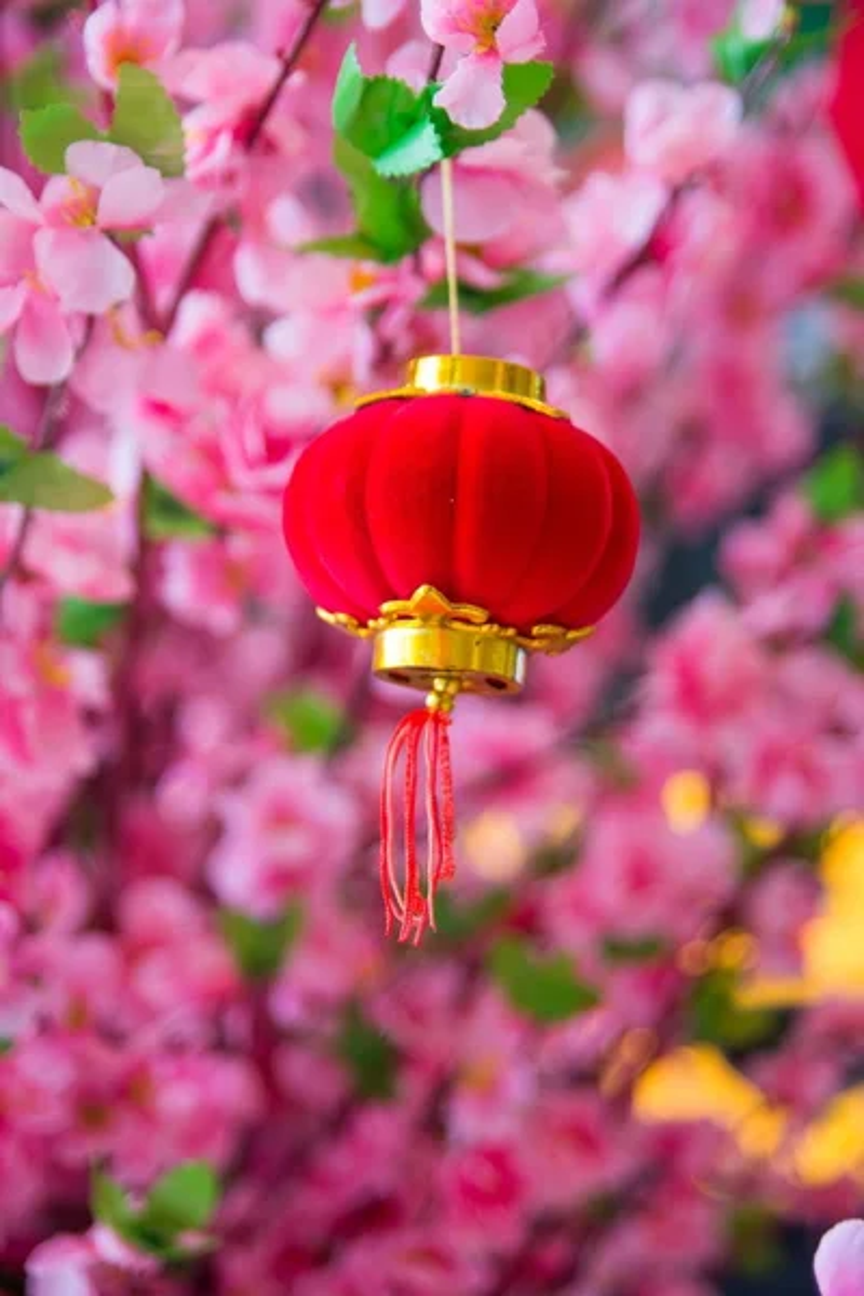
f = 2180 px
How wide is the red tassel from the gripper's point of view in metres?
0.014 meters

Distance of the red tassel from the lens in metres?
0.399 meters

How far would I have to move to get from the red tassel located at x=435, y=806 to the gold lantern cap located at x=450, y=644 in a straight line in metres?
0.033 meters

camera to the gold lantern cap located at x=450, y=644 distance pls
Use metres.
0.385 meters

What is the real-world size of the gold lantern cap located at x=450, y=644 at its longest in metres?
0.048 meters

Tell me how long the red tassel is, end to end. Use metres.
0.047 meters

